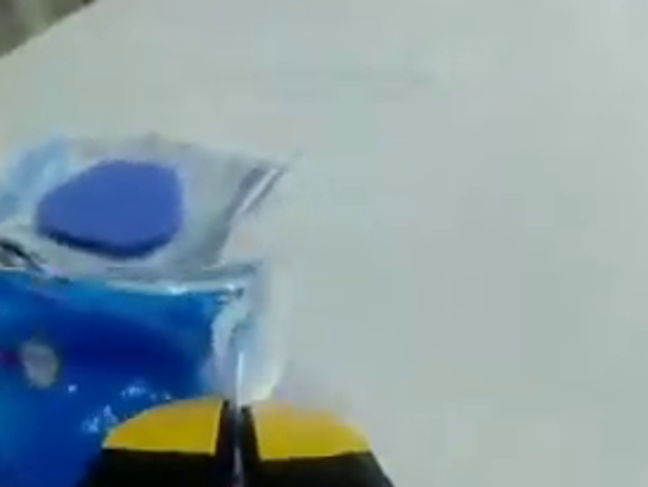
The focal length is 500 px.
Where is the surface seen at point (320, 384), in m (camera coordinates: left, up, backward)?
(0.000, -0.058, -0.201)

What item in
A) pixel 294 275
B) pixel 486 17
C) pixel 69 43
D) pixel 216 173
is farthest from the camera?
pixel 69 43

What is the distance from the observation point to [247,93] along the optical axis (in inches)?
16.05

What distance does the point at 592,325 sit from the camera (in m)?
0.198

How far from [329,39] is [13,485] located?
0.466m

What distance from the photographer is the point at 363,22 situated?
50.2 centimetres

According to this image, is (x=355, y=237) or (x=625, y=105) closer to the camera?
(x=355, y=237)

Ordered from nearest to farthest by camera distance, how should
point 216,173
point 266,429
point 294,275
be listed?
point 266,429 → point 294,275 → point 216,173

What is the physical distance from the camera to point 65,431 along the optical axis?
13.2 centimetres

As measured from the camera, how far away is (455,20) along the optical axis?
0.473 m

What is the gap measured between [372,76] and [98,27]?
0.549 metres

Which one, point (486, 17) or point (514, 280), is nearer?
point (514, 280)

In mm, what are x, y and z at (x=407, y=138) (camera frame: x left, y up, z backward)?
(-57, 68, -324)

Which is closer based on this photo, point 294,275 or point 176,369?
point 176,369

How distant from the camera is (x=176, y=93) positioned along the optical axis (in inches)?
17.17

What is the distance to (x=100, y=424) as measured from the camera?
0.437 feet

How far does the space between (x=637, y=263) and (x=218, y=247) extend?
0.211 metres

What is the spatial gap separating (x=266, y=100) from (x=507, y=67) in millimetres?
205

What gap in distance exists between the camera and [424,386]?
0.635 feet

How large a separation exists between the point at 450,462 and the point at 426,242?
0.380ft

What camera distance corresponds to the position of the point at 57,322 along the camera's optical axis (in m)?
0.141

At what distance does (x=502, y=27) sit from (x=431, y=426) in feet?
1.351

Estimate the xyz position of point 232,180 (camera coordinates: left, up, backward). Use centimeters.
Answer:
(5.4, 3.7, -29.3)
